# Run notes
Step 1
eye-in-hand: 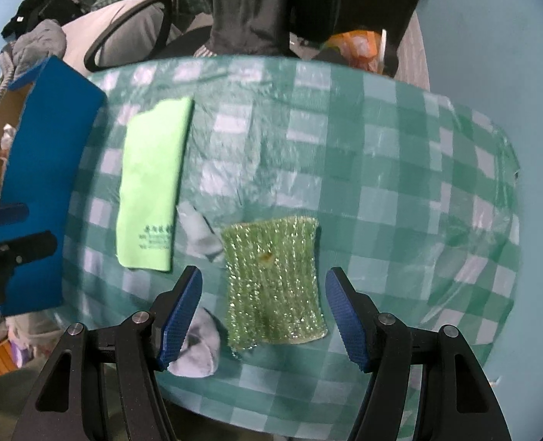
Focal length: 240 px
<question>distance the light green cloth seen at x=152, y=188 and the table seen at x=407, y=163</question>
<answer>242 millimetres.</answer>
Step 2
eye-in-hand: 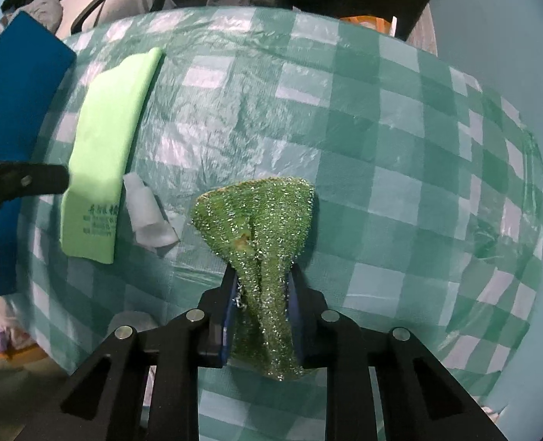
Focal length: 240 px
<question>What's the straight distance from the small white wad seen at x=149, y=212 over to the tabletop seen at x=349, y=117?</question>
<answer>136 millimetres.</answer>
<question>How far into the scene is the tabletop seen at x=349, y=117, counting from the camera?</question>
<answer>135 millimetres.</answer>
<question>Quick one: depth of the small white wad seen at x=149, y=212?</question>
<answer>126 millimetres.</answer>
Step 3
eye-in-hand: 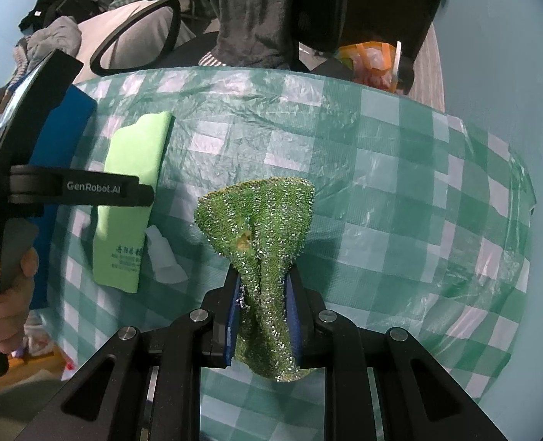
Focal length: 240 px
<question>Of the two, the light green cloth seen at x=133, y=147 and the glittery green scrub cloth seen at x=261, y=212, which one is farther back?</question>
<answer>The light green cloth.</answer>
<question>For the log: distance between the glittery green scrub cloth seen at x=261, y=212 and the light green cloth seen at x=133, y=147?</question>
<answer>174 millimetres.</answer>
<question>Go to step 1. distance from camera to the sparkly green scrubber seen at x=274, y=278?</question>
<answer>179 millimetres.</answer>
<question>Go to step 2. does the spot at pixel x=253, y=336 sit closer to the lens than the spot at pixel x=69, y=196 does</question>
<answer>Yep.</answer>
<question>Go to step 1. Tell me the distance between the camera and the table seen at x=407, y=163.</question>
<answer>187 millimetres.</answer>
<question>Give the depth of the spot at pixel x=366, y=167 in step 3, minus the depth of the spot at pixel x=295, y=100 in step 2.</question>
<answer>31 millimetres.</answer>
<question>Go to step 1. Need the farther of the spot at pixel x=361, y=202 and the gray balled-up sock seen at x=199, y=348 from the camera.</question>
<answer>The spot at pixel x=361, y=202.</answer>
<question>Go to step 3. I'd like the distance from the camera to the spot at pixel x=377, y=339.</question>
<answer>69 millimetres.</answer>
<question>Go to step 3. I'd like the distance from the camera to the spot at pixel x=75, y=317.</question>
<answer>194 millimetres.</answer>
